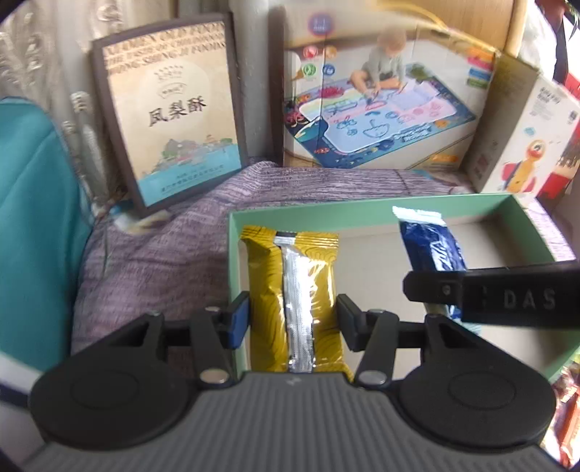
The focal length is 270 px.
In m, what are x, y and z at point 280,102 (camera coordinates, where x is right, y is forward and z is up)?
(-0.014, 0.308, 0.162)

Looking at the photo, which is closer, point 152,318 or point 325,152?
point 152,318

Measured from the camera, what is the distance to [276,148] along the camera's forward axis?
36.5cm

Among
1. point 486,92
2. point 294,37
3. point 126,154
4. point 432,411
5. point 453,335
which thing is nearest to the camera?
point 432,411

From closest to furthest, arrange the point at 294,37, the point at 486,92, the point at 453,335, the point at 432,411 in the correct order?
the point at 432,411 < the point at 453,335 < the point at 294,37 < the point at 486,92

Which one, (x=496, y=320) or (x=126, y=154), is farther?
(x=126, y=154)

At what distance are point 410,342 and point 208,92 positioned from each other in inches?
12.53

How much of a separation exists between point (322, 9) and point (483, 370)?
318 millimetres

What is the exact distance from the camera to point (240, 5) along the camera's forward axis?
0.711 ft

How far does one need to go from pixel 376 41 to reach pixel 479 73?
0.551 feet

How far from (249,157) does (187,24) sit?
20.8 cm

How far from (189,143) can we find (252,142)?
0.304 ft

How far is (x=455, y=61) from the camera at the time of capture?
0.828 ft

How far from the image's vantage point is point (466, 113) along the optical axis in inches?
12.44

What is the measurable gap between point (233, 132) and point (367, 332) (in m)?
0.305

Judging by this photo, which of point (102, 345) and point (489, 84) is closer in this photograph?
point (102, 345)

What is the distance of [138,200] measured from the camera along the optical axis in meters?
0.291

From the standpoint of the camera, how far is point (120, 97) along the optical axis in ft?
0.714

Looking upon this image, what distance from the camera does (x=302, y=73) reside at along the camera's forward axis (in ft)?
0.886

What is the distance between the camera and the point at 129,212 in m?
0.311

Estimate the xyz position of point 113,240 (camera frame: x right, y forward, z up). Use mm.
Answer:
(-224, 283, -9)

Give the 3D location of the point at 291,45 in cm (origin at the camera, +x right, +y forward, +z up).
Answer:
(-0.1, 24.1, 20.3)

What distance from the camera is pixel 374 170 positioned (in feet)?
1.271
